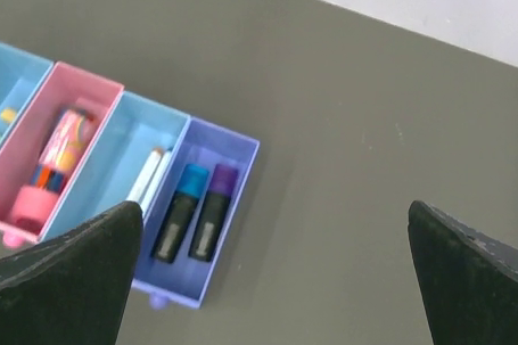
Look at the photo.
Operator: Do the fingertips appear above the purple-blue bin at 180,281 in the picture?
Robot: Yes.
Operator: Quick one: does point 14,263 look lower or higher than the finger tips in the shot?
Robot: Point 14,263 is lower in the shot.
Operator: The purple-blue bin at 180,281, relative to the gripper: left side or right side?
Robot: Left, that's it.
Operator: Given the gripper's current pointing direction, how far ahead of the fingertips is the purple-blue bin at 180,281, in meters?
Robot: Something like 0.108 m.
